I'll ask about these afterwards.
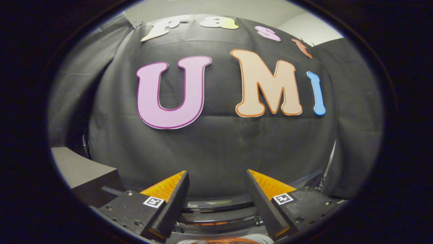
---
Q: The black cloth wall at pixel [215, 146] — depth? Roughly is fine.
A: 361 mm
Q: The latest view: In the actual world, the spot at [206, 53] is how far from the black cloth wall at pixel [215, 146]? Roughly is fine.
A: 378 mm
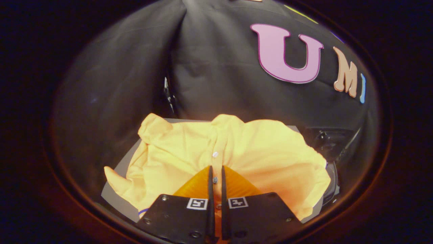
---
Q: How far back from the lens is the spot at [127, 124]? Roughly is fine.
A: 262 mm
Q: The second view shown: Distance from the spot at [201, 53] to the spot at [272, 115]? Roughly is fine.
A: 430 mm
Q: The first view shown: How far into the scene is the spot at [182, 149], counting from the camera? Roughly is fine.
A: 353 mm
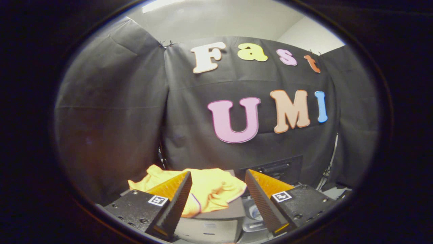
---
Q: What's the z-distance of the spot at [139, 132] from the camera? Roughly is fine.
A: 454 mm
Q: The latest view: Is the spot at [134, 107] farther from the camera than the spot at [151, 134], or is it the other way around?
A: The spot at [151, 134]
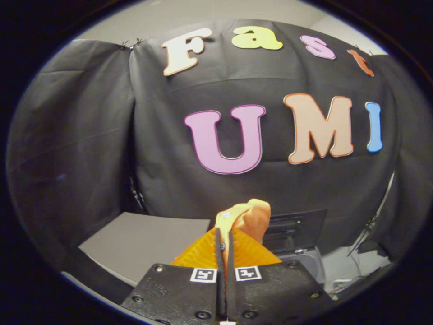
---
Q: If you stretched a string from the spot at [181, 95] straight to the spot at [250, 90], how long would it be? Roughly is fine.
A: 258 mm
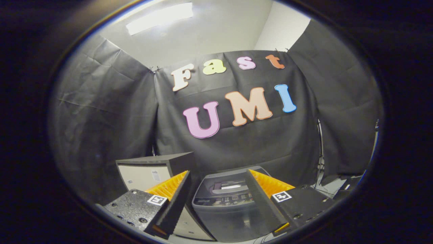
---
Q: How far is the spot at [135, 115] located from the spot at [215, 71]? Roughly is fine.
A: 817 mm
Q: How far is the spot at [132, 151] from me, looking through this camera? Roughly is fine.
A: 580 mm
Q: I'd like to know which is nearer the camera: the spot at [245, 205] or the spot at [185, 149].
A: The spot at [245, 205]
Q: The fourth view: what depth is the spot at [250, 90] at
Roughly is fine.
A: 436 mm
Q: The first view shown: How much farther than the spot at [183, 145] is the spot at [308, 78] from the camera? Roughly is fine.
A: 71 mm
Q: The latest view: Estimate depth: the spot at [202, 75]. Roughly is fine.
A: 901 mm
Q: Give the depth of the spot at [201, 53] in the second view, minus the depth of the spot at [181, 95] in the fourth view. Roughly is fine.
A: -168 mm
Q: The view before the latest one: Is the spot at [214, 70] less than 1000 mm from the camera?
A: Yes
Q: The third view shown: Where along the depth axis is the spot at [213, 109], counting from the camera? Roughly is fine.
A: 632 mm
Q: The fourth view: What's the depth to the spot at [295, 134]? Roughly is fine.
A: 441 mm
